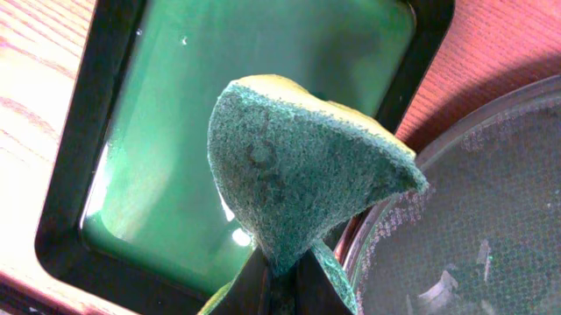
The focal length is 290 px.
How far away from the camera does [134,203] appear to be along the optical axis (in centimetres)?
22.5

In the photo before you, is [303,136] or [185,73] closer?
[303,136]

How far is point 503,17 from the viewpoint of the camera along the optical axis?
0.601 ft

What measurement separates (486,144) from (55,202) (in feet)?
0.991

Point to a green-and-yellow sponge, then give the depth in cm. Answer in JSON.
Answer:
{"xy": [298, 166], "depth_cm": 7.7}

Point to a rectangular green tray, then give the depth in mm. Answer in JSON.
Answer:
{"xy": [175, 131], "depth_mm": 212}

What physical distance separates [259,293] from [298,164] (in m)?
0.033

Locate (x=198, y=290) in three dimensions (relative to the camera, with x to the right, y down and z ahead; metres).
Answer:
(-0.069, 0.109, 0.234)

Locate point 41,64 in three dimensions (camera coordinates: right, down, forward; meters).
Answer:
(-0.182, -0.071, 0.212)

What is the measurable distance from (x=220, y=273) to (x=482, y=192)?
0.683 ft

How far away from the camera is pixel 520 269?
211 mm

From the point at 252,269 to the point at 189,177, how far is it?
0.158 metres

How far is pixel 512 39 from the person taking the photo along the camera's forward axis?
185mm

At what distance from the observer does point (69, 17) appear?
20.4 cm

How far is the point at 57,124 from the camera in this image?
220mm

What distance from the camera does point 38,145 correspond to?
0.225m

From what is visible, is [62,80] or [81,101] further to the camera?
[62,80]

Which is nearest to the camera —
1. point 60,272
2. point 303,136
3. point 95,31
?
point 303,136

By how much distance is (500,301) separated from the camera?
0.217m
